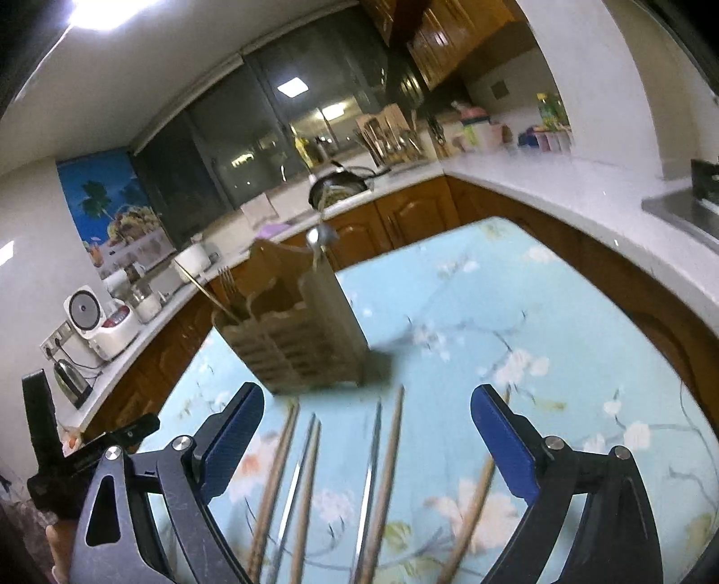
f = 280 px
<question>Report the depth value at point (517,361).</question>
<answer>23.2 centimetres</answer>
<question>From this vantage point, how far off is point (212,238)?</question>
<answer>186.1 centimetres</answer>
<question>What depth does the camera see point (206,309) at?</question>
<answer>138.4 centimetres</answer>
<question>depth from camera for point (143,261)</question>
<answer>160.8 centimetres</answer>
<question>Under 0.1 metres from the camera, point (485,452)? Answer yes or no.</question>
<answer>no</answer>
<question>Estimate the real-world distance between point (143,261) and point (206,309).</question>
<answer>92.0 centimetres</answer>
